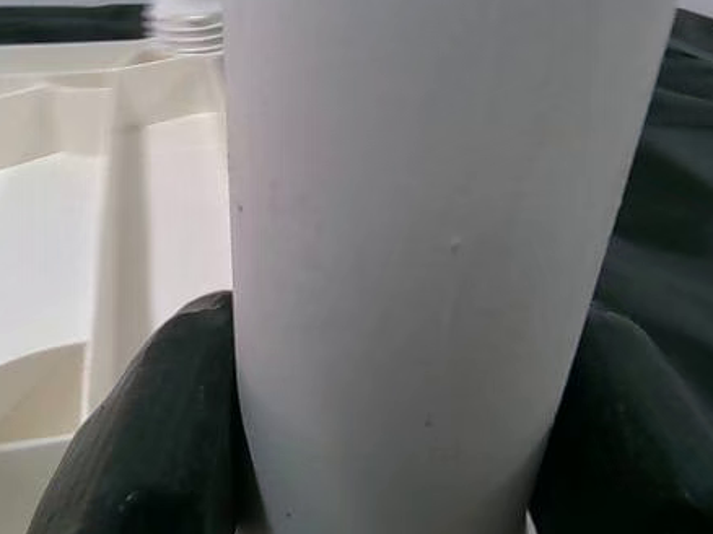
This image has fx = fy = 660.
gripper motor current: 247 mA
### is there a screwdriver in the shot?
no, no screwdriver visible

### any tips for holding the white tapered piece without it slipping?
Keep a firm, even grip on both sides, since its smooth tapered surface could slide.

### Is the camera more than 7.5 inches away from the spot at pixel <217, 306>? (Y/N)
N

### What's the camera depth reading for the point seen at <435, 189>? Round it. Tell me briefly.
Looks like 2 inches.

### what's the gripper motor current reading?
247 mA

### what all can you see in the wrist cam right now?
white tapered cylinder, dark gripper fingers, off-white compartment tray, ridged white part, dark fabric

